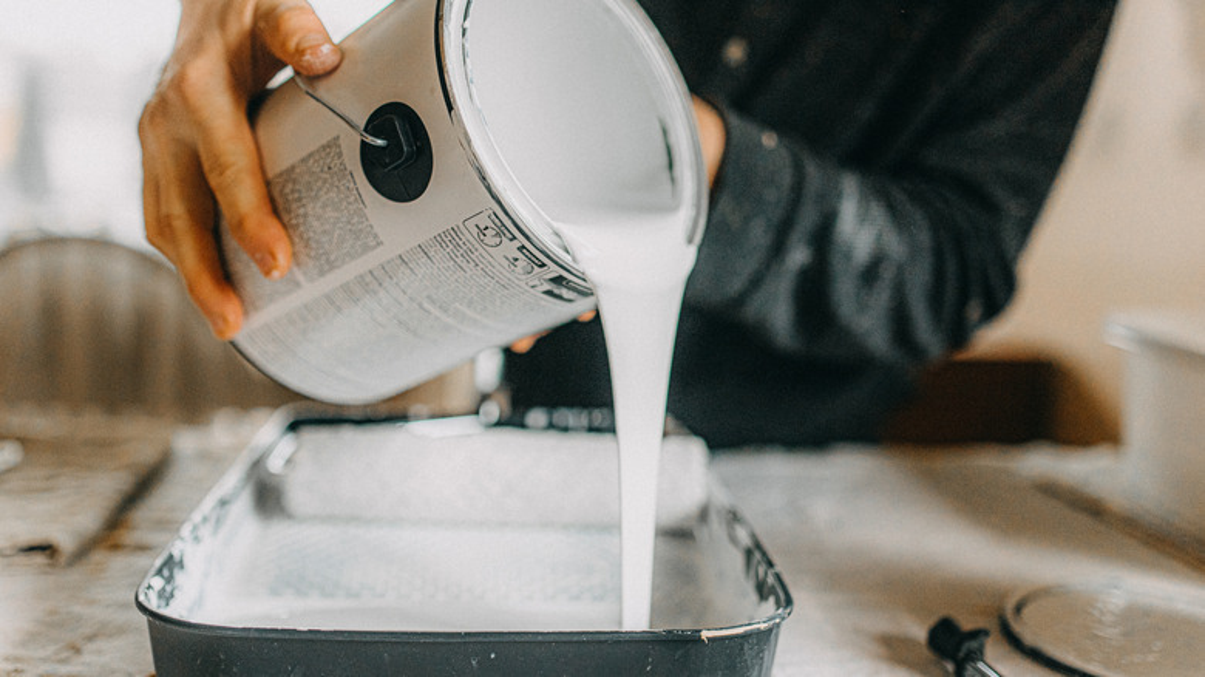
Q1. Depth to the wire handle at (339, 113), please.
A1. Roughly 54 cm from the viewpoint.

